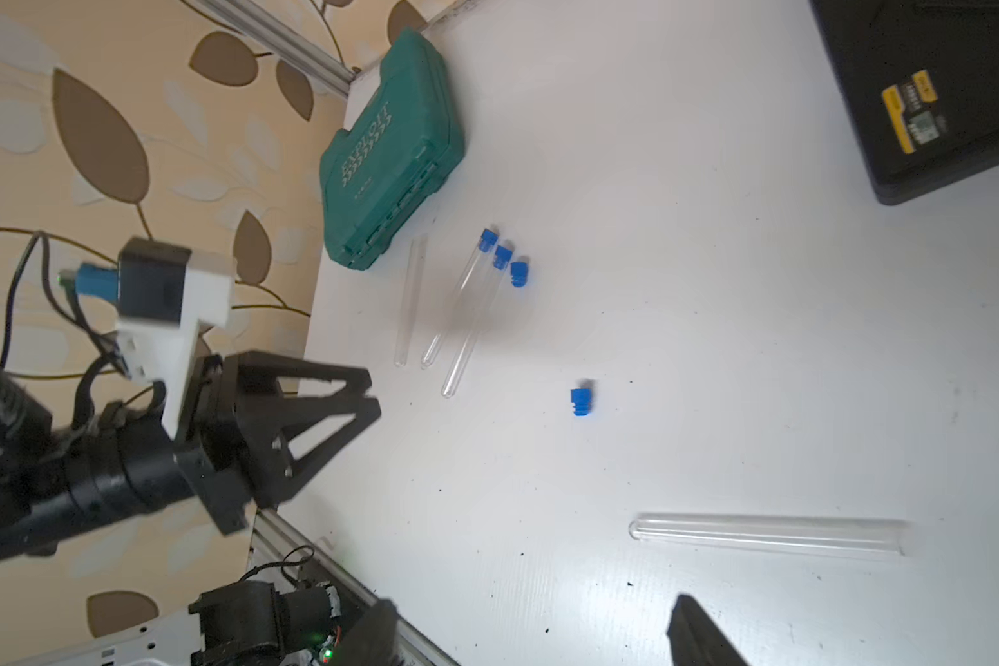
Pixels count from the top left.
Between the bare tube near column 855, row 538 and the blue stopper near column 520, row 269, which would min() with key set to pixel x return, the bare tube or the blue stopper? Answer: the blue stopper
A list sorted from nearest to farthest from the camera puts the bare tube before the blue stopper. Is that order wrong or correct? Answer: correct
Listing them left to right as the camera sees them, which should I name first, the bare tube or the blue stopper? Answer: the blue stopper
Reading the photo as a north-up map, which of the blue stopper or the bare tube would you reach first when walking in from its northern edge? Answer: the blue stopper
